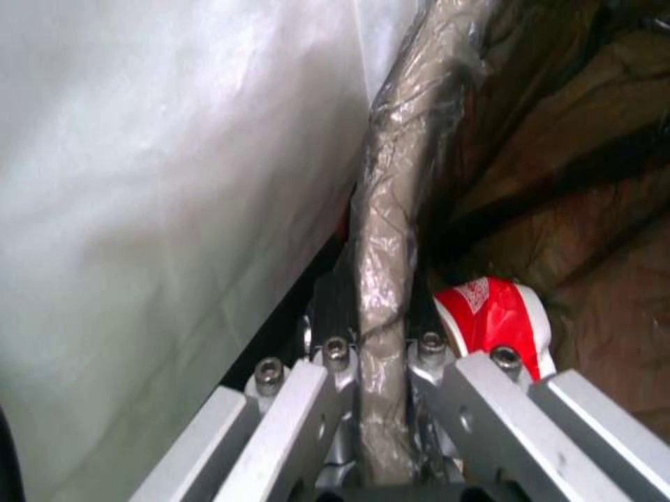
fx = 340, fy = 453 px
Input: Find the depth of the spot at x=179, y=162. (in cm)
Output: 14.3
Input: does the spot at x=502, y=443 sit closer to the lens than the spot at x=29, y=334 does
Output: yes
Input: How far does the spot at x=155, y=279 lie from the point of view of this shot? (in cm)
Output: 15.2
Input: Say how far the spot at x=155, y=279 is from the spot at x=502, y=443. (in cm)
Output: 14.1
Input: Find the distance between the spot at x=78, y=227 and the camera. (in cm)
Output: 12.5
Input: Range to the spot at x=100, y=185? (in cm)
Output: 12.6
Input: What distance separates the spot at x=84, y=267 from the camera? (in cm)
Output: 12.9
